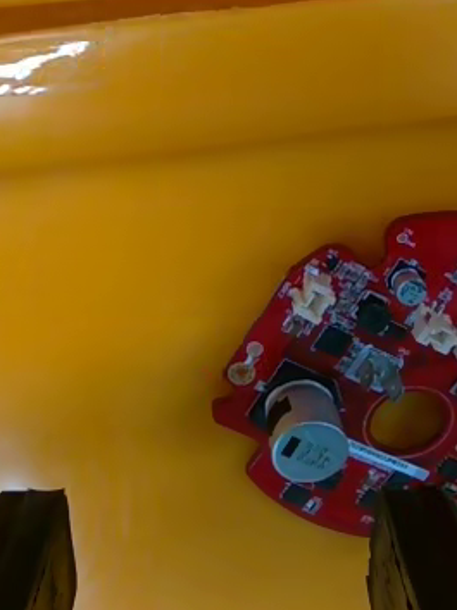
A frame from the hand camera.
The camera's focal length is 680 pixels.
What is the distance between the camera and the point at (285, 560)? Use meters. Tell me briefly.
From the lens, the point at (285, 560) is about 0.186 m away.

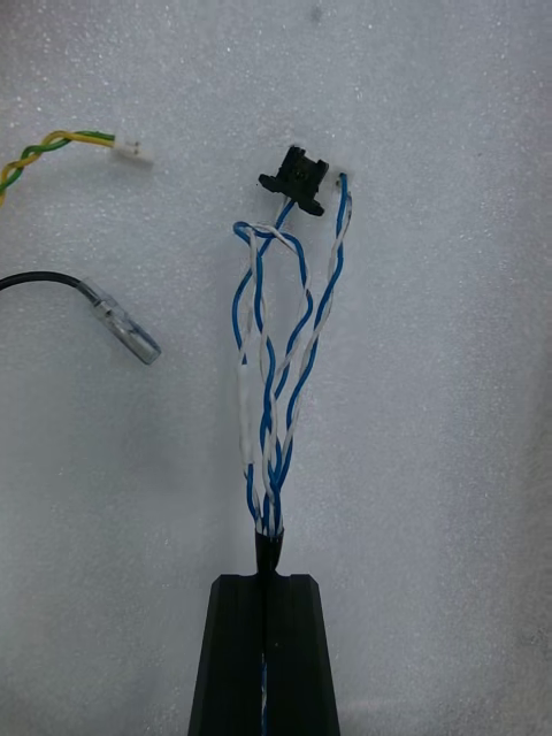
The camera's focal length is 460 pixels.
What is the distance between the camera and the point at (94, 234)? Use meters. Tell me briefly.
From the lens, the point at (94, 234) is about 0.097 m away.

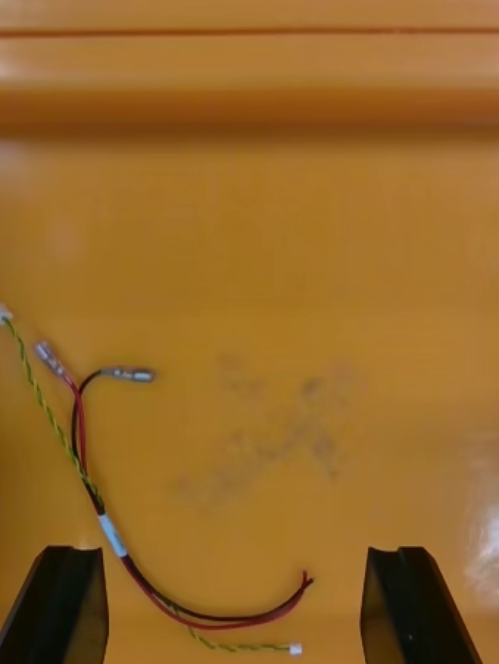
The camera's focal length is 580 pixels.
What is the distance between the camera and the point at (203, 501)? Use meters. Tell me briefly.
From the lens, the point at (203, 501) is about 0.267 m away.

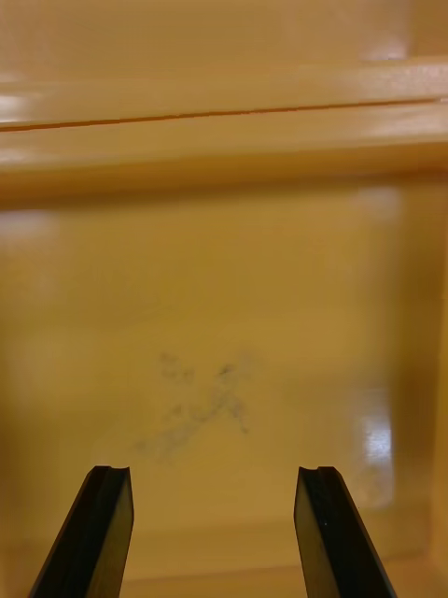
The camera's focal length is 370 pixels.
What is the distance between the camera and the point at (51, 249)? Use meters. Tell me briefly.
From the lens, the point at (51, 249) is about 0.207 m away.

